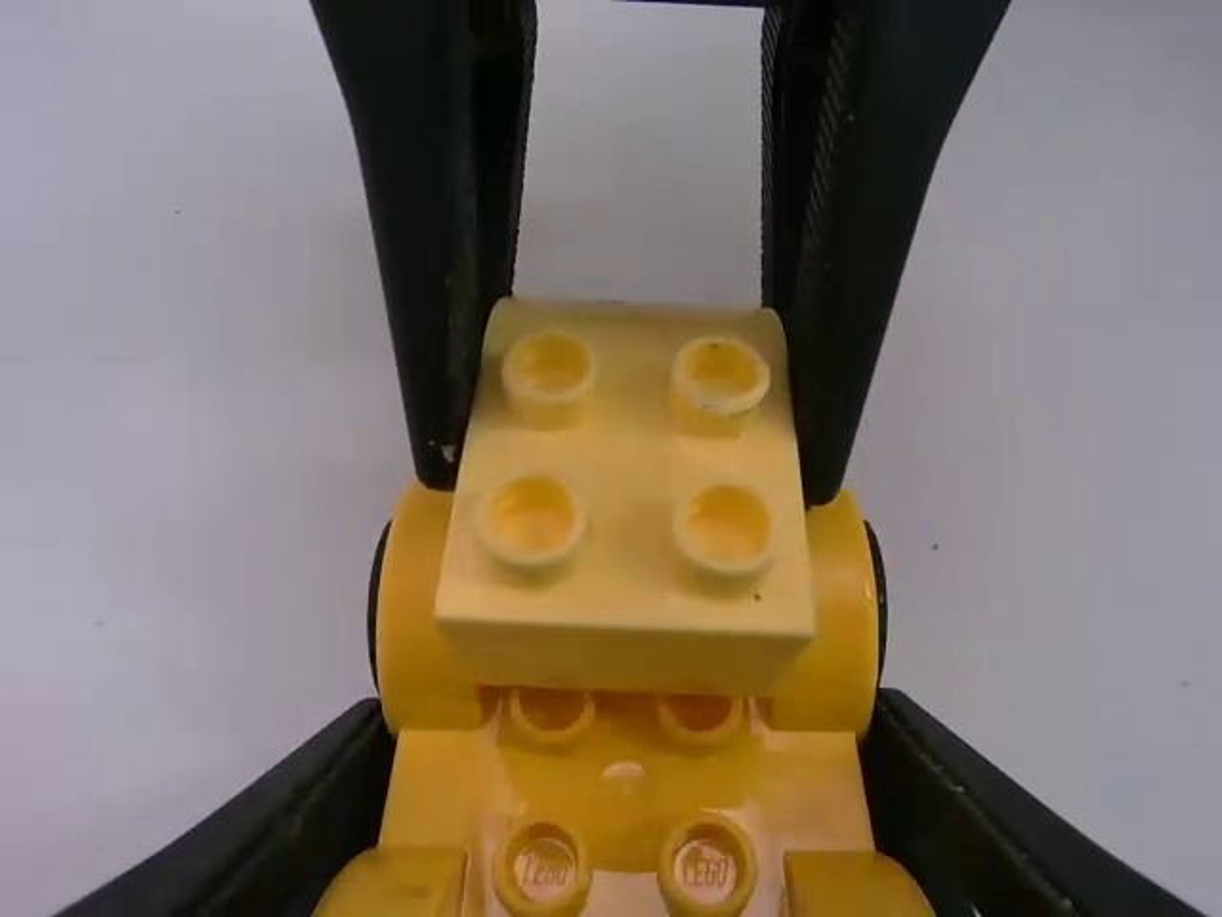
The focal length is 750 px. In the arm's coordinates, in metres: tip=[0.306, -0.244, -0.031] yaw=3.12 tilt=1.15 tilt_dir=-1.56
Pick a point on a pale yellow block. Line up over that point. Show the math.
Pale yellow block: at (621, 505)
Going straight down, the gripper lands at: (631, 736)
Gap right in the picture: about 0.002 m
Gap up in the picture: about 0.008 m
Picture right, in the arm's axes = (cos(yaw), sin(yaw)) = (cos(3.12), sin(3.12)) = (-1.000, 0.022)
Picture up, in the arm's axes = (-sin(yaw), cos(yaw)) = (-0.022, -1.000)
Move = gap right * picture right + gap up * picture up = 0.002 * (-1.000, 0.022) + 0.008 * (-0.022, -1.000) = (-0.002, -0.008) m
Goal = tip + move = (0.306, -0.244) + (-0.002, -0.008) = (0.304, -0.252) m
Distance to move = sqrt((-0.002)^2 + (-0.008)^2) = 0.008 m
Already lined up (within 0.02 m)? 0.008 < 0.02, so yes
